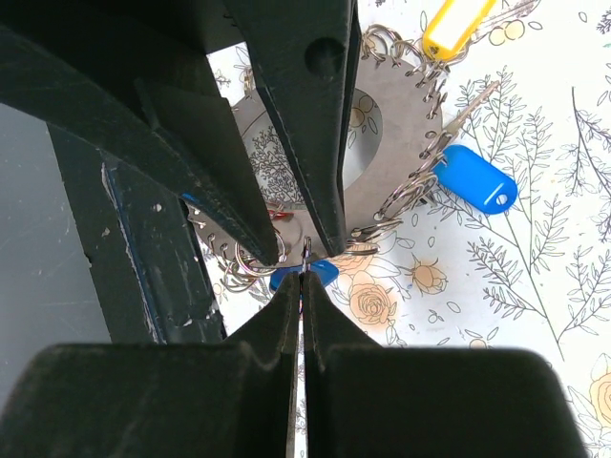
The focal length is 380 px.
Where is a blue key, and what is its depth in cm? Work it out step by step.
Location: (468, 176)
Endpoints: (464, 198), (488, 163)
Apparent span = √((488 - 464)² + (198 - 163)²) = 42 px
Physical span ≈ 2.1 cm
Distance = focal length × physical span / apparent span = 380 × 2.1 / 42 = 19.0 cm
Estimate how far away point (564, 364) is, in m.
0.195
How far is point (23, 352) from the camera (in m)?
0.389
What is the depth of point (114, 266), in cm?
31.9
